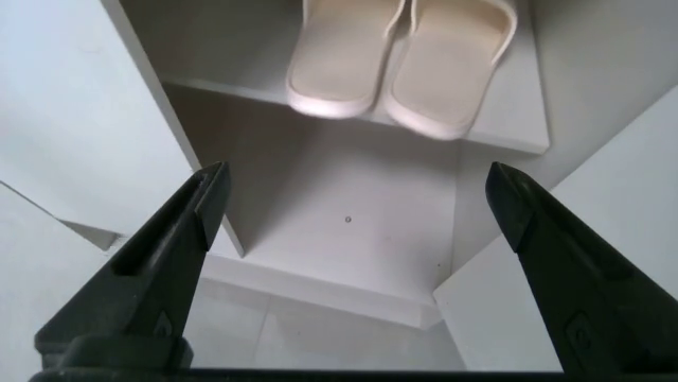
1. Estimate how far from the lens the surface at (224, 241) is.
Roughly 40.8 centimeters.
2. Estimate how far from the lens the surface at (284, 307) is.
Roughly 53.3 centimeters.
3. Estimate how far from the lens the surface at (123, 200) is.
Roughly 33.6 centimeters.
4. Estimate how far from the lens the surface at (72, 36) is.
Roughly 17.2 centimeters.
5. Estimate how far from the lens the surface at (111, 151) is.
Roughly 26.0 centimeters.
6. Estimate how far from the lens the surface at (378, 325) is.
Roughly 52.1 centimeters.
